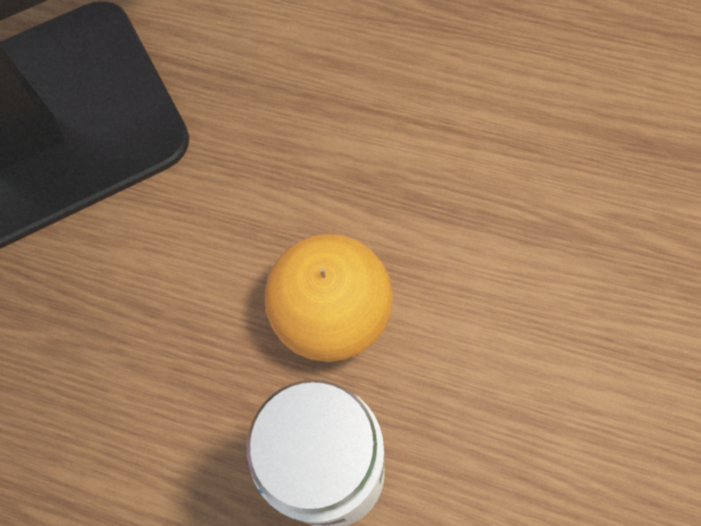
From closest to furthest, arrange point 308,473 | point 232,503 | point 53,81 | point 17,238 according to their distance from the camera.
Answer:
point 308,473, point 232,503, point 17,238, point 53,81

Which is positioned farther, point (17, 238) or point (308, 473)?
point (17, 238)

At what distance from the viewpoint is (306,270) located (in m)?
0.395

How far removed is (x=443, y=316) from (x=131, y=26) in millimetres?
333

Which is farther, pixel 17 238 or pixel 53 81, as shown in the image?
pixel 53 81

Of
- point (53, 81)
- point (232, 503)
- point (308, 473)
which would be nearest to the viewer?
point (308, 473)

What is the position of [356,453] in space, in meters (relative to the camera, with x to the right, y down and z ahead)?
(0.002, 0.082, 0.301)

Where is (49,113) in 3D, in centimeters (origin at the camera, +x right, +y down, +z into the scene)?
(-21.6, -10.7, 50.1)

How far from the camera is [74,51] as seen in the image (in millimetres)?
539

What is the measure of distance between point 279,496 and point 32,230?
0.297 meters

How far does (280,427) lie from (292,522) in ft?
0.430

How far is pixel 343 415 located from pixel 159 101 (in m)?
0.313

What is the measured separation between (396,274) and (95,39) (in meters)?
0.302

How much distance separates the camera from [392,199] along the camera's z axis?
1.602 ft

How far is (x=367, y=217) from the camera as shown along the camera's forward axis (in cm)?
48.4

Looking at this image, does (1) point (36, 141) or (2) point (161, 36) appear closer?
(1) point (36, 141)

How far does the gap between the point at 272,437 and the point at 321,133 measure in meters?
0.268

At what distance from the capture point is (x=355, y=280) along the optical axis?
393 millimetres

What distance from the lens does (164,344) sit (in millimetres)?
456

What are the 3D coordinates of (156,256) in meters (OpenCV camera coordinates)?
(-0.134, -0.005, 0.480)

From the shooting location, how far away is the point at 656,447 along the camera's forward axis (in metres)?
0.416

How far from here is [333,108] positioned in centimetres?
52.0

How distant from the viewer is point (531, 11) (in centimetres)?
54.5
